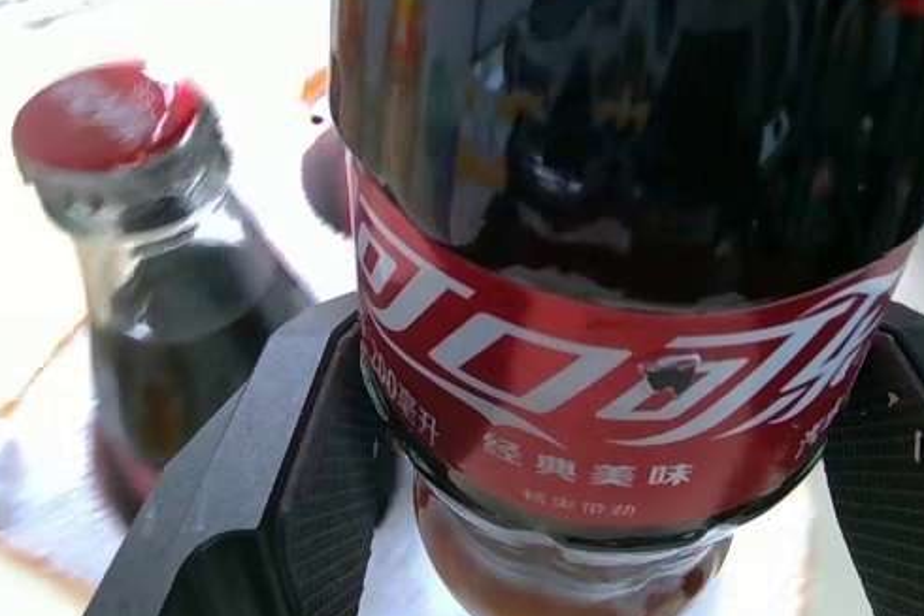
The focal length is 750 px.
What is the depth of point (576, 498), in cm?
6.4
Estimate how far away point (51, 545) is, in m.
0.144
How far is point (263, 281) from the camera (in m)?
0.133
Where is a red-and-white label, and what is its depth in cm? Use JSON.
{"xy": [594, 415], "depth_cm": 5.8}
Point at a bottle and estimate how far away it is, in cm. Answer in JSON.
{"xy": [577, 298], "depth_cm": 5.3}
